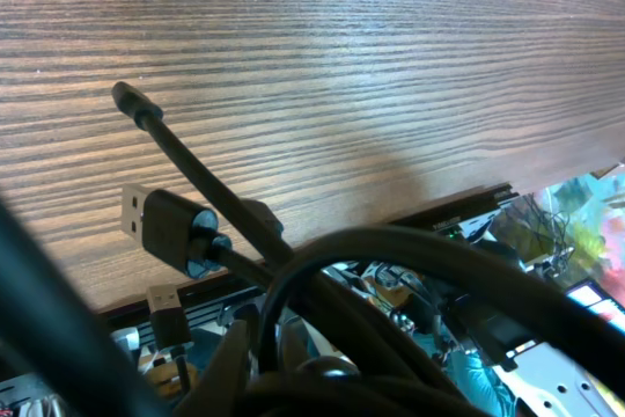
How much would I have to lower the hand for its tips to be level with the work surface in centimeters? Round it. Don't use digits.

Eleven centimetres.

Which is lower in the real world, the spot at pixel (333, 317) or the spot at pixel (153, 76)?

The spot at pixel (153, 76).

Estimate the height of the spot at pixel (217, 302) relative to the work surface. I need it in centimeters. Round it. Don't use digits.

Two centimetres.

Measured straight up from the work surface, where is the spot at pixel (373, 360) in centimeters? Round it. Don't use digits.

Thirteen centimetres.

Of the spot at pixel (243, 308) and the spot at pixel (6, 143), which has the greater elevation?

The spot at pixel (243, 308).

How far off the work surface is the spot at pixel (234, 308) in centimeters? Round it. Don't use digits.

Two centimetres.

